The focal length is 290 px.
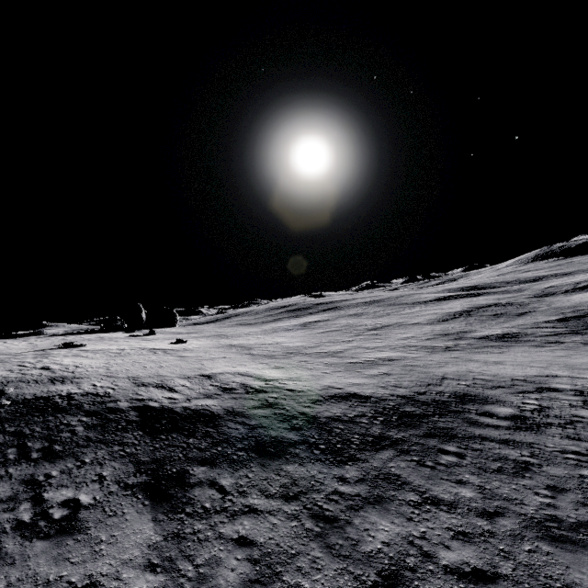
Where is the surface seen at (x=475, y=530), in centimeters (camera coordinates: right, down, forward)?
(477, 622, 773)

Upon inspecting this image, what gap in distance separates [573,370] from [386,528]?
16.1 m

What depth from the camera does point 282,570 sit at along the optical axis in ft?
23.8

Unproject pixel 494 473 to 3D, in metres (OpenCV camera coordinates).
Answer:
(6.61, 5.91, 9.68)

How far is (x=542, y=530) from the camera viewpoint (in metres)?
7.49

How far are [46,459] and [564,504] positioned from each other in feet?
58.0

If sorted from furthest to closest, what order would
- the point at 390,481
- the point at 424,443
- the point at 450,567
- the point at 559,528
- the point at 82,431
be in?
the point at 82,431
the point at 424,443
the point at 390,481
the point at 559,528
the point at 450,567

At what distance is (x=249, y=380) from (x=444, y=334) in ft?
68.8

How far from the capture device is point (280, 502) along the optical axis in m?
9.45

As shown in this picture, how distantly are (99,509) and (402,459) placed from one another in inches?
407

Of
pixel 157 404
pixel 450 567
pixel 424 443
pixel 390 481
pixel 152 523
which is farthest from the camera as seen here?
pixel 157 404

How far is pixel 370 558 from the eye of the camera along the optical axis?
735 centimetres

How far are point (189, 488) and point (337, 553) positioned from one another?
18.0 feet

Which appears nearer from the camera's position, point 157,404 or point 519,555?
point 519,555

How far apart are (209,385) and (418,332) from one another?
2419 cm

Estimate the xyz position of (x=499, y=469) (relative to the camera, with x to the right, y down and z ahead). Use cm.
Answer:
(686, 588, 982)

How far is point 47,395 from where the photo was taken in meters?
17.1

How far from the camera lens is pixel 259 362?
2633 cm

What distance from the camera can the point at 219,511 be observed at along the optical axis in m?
9.21

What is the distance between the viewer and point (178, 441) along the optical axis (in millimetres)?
13078

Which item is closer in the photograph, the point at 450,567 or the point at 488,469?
the point at 450,567

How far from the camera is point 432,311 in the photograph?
47.1 metres

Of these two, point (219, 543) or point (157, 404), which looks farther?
point (157, 404)
